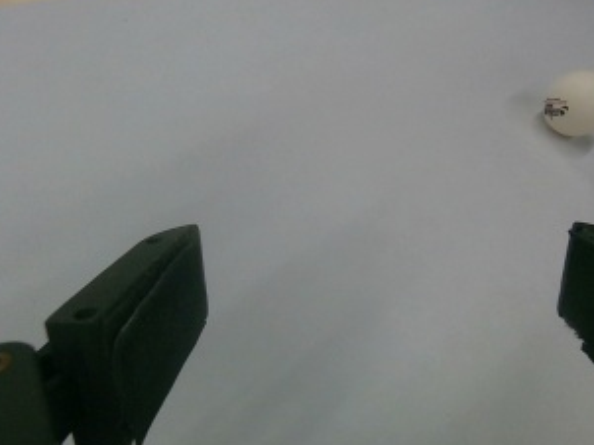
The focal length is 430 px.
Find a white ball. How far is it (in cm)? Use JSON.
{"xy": [579, 107], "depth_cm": 25.0}
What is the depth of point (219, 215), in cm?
19.5
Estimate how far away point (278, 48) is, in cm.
27.2
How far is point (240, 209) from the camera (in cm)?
19.9
